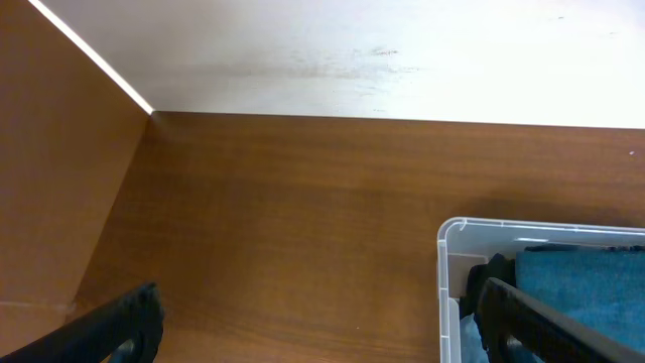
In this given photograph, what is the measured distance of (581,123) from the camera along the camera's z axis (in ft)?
1.832

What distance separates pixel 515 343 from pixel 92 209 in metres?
0.742

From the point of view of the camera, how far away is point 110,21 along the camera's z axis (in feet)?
1.708

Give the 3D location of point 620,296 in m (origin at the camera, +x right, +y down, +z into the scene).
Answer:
(0.320, 0.124, 0.351)

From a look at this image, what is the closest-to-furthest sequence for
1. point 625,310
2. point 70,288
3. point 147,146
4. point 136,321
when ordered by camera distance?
1. point 136,321
2. point 625,310
3. point 70,288
4. point 147,146

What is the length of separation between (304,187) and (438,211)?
23.9 cm

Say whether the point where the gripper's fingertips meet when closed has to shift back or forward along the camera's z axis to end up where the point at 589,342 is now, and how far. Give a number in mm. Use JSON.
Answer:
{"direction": "back", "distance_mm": 35}

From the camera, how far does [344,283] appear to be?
1.727ft

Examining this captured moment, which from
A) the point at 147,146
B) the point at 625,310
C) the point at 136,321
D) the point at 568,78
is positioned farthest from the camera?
the point at 147,146

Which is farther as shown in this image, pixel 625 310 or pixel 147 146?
pixel 147 146

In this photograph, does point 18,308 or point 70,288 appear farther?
point 70,288

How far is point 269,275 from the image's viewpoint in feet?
1.813

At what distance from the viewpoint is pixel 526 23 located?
0.404m

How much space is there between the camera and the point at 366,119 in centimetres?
64.4

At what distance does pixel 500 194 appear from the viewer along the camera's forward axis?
1.774ft

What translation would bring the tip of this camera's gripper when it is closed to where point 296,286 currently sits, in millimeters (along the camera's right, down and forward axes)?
(-45, 137, 442)

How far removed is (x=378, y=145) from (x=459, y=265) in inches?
9.93

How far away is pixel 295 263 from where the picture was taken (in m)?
0.553

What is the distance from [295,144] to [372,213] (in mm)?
207

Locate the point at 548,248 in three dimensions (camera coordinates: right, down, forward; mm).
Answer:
(287, 85, 416)

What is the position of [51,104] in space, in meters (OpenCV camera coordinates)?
(-0.463, -0.133, 0.549)

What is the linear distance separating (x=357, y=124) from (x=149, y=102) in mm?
465

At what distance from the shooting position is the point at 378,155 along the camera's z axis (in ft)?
1.993

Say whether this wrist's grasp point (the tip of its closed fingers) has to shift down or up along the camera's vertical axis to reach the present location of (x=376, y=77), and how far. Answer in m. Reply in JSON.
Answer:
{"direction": "up", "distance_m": 0.207}

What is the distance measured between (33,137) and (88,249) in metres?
0.227

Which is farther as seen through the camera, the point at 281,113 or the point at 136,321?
the point at 281,113

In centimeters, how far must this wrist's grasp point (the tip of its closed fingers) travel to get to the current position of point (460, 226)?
34.7
